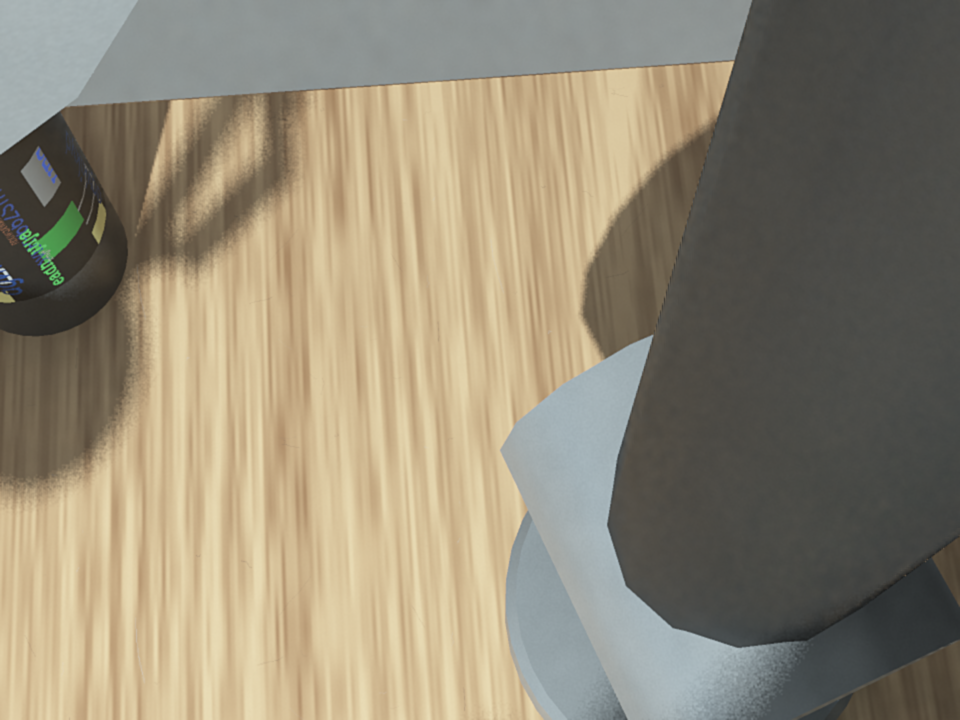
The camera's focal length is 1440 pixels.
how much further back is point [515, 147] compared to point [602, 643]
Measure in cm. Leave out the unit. 21.3
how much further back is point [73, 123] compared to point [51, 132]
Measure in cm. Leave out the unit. 13.5
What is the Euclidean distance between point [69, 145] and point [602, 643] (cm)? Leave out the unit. 28.3
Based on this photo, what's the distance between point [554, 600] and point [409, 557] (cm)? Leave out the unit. 7.2
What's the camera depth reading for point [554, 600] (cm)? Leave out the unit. 55.9
